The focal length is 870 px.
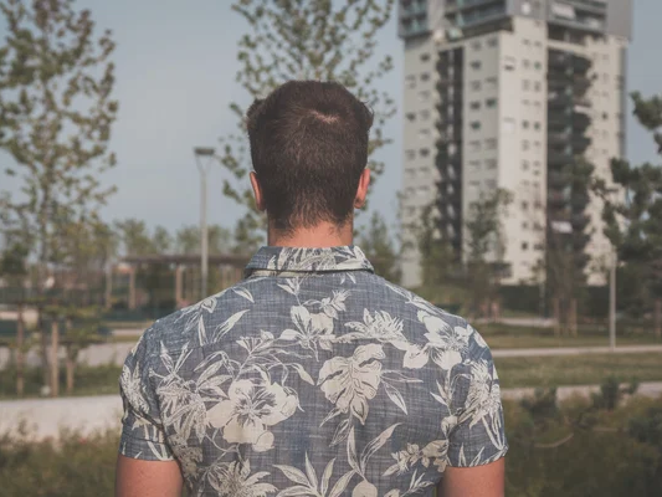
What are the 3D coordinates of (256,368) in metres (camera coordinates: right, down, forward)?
(-0.15, 0.23, 1.70)

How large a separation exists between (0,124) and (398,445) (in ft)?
38.3

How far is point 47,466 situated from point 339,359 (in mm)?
5827

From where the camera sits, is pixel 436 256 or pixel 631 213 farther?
pixel 436 256

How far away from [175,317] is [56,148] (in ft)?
40.4

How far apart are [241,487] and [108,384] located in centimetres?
1308

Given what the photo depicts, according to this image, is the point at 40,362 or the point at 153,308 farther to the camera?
the point at 153,308

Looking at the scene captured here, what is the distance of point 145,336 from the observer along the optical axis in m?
1.78

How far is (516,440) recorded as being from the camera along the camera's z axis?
21.4ft

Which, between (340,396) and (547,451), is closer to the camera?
(340,396)

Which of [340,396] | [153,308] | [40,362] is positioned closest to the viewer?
[340,396]

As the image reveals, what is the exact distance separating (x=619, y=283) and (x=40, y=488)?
1097 inches

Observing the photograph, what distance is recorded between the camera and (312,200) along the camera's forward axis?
1819 mm

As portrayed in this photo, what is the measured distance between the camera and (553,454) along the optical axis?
7109 millimetres

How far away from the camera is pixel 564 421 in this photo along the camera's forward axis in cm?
675

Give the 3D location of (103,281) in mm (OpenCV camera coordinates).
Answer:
(-14495, 2099, 55234)

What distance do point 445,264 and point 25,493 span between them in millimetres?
36879

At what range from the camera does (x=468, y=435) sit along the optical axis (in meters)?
1.73

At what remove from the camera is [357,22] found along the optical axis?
14.2 m

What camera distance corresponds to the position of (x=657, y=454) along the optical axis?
6142mm

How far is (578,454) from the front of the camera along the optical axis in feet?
23.4

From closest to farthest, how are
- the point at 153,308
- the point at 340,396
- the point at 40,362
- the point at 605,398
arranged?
the point at 340,396, the point at 605,398, the point at 40,362, the point at 153,308

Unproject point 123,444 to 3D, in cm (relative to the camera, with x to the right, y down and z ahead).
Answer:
(-41, 39, 173)
